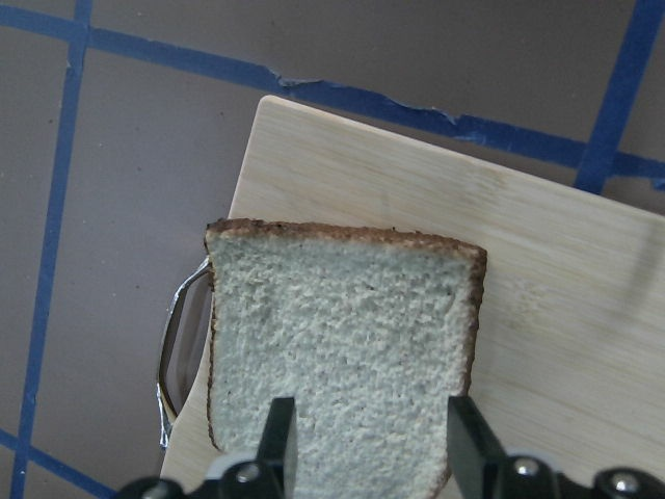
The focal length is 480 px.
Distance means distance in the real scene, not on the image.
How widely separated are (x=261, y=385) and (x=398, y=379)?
2.17 inches

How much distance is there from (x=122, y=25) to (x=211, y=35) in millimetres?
48

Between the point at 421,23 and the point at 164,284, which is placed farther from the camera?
the point at 164,284

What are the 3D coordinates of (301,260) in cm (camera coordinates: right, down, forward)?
(-1.4, 0.5, 17.8)

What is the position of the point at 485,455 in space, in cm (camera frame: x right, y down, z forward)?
(3.6, 5.2, 11.8)

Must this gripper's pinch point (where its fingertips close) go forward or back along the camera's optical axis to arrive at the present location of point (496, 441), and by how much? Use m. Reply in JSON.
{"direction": "back", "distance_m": 0.034}

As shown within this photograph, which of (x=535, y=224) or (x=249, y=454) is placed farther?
(x=249, y=454)

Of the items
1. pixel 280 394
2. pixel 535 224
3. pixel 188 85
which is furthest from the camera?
pixel 188 85

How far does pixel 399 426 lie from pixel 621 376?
80 millimetres

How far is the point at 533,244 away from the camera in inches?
6.68

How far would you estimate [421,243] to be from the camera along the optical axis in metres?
0.166

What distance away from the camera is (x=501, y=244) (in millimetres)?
173

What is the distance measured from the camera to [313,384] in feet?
0.606

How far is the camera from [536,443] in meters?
0.180

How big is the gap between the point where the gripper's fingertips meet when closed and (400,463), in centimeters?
3.2

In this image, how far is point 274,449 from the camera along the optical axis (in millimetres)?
123

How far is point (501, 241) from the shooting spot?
173 mm

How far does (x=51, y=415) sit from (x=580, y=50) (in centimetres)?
31.4

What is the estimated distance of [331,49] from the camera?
19.3 centimetres

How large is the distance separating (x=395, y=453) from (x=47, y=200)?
0.698 ft

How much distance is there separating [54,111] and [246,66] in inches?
4.32

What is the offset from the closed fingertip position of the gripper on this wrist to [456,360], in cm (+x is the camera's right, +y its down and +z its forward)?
(3.0, -2.0, 0.8)

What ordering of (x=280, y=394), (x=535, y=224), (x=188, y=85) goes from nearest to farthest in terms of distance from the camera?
(x=535, y=224) → (x=280, y=394) → (x=188, y=85)

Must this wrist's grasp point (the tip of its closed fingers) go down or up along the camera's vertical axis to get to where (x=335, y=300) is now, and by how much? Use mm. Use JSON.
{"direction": "up", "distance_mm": 40}

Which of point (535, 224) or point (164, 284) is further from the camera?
point (164, 284)

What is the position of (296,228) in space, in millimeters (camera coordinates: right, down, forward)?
(-16, -7, 178)

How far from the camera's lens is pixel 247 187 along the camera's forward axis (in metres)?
0.198
